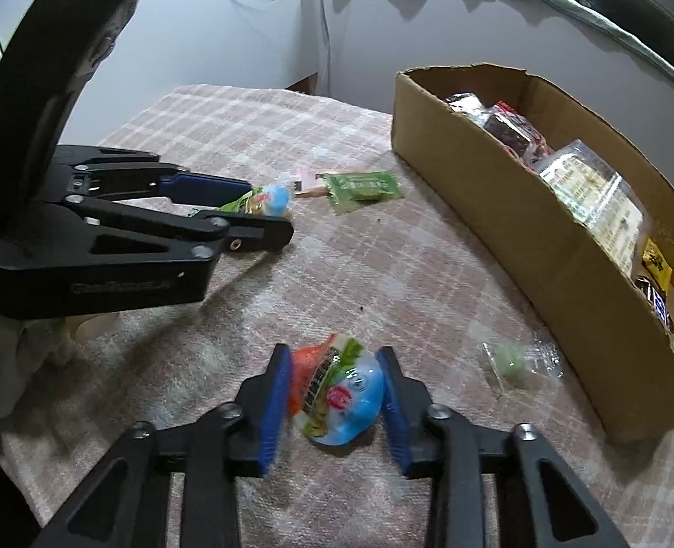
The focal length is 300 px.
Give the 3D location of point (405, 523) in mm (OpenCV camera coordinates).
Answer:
(27, 96, 85)

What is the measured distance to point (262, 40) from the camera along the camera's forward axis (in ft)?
1.483

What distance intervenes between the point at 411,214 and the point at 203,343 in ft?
0.441

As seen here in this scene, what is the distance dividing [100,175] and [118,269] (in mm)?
81

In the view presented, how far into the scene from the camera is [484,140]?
0.117 metres

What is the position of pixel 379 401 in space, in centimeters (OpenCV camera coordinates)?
(1.5, 4.5, 10.0)

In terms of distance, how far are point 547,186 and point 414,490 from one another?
0.131 metres

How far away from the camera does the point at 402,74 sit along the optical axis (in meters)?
0.155

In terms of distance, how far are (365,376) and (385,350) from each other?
0.016 meters

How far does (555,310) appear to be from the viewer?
0.383 ft

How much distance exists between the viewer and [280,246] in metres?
0.156

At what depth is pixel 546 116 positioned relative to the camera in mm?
202

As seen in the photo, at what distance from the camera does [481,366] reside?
0.400ft

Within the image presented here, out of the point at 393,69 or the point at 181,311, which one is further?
the point at 393,69

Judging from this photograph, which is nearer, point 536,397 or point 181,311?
point 536,397

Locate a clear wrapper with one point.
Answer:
(514, 359)

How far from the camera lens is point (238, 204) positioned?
165 millimetres

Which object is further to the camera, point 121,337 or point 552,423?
point 121,337
